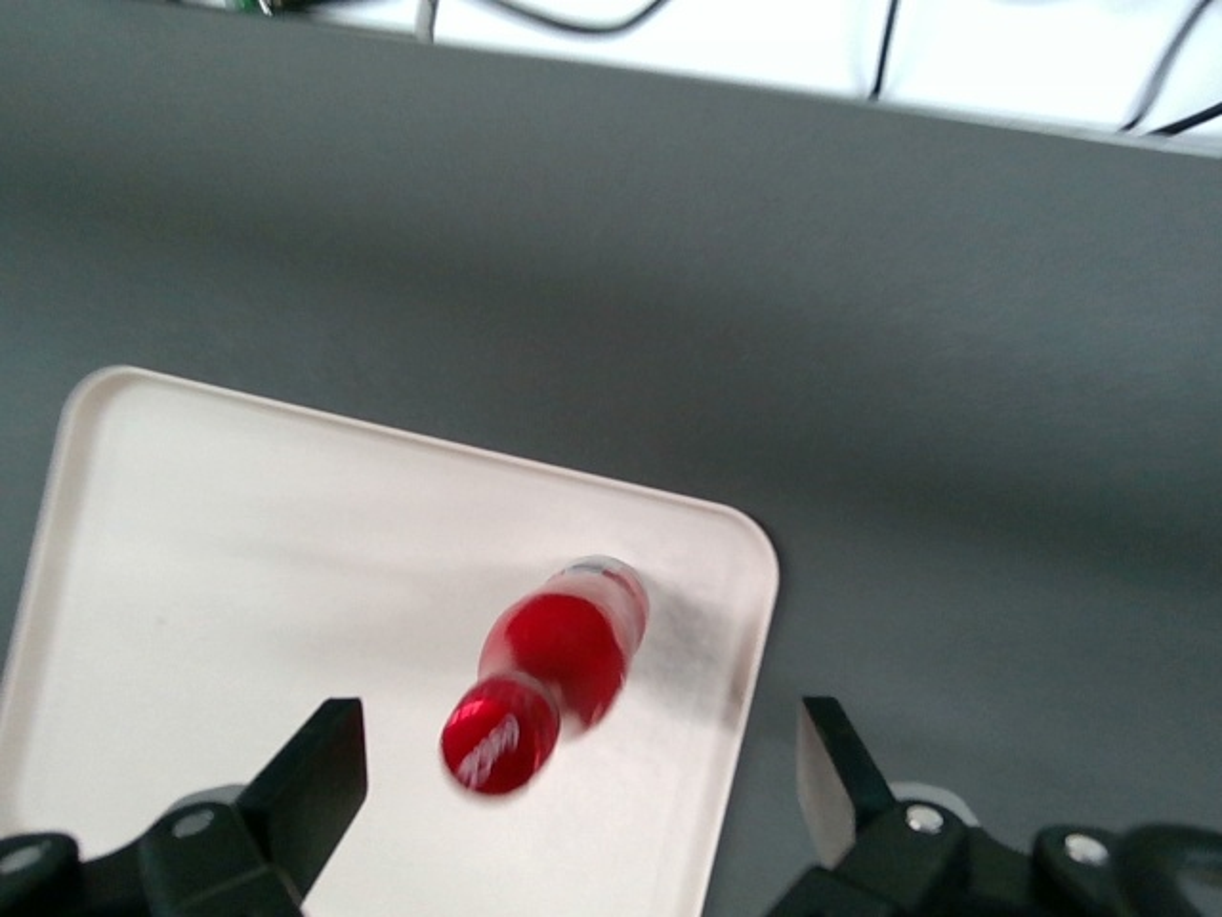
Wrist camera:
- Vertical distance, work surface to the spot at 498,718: 17 cm
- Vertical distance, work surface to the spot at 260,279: 0 cm
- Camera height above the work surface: 37 cm
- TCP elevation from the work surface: 21 cm
